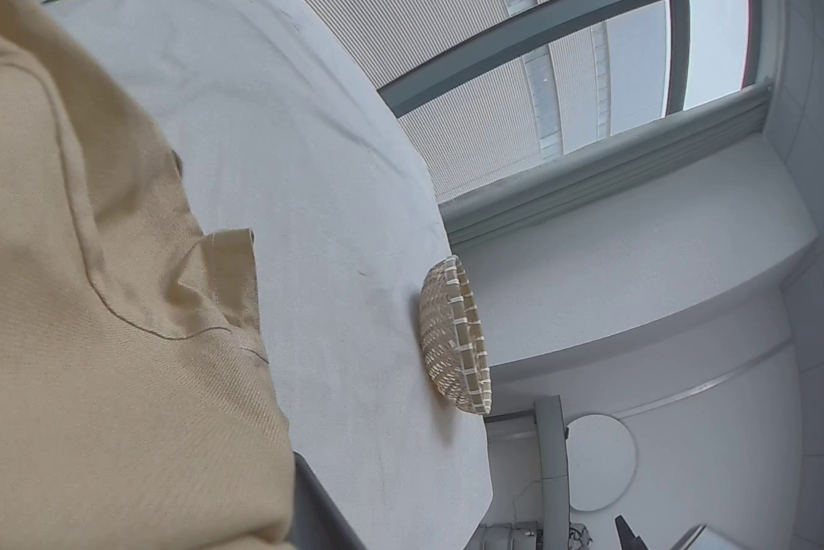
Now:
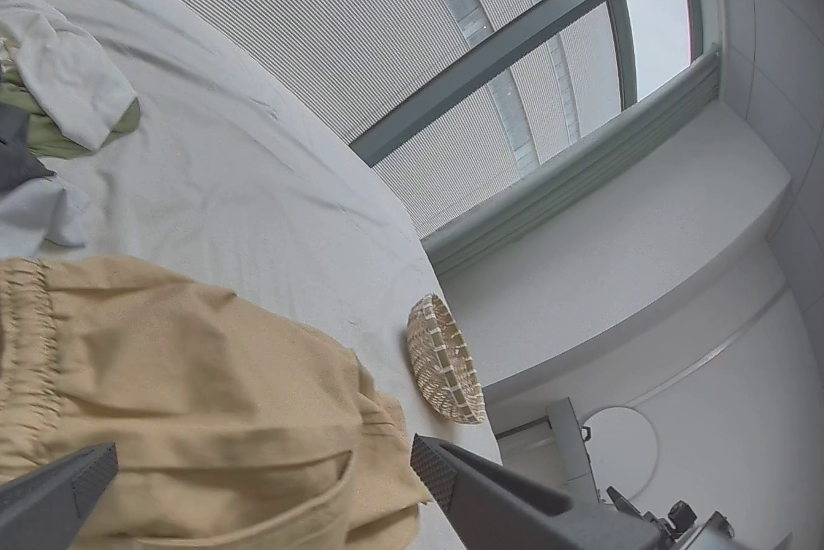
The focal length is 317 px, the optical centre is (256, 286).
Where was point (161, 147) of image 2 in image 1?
[139, 13]
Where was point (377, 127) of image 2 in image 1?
[402, 80]
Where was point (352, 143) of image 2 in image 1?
[377, 89]
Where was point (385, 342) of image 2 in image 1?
[396, 304]
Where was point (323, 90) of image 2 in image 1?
[352, 27]
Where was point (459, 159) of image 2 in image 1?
[489, 128]
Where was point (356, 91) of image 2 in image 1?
[389, 34]
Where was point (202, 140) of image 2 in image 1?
[198, 21]
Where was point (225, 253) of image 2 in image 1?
[204, 148]
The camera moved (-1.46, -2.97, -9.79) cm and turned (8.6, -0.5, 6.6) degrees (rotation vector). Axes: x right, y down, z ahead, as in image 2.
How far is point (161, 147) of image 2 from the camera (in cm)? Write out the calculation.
Match in image 1: (139, 13)
Lens distortion: too large to triangulate
Estimated depth: about 35.0 cm
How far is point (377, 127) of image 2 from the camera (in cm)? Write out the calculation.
Match in image 1: (402, 80)
Lens distortion: too large to triangulate
Estimated depth: about 132.3 cm
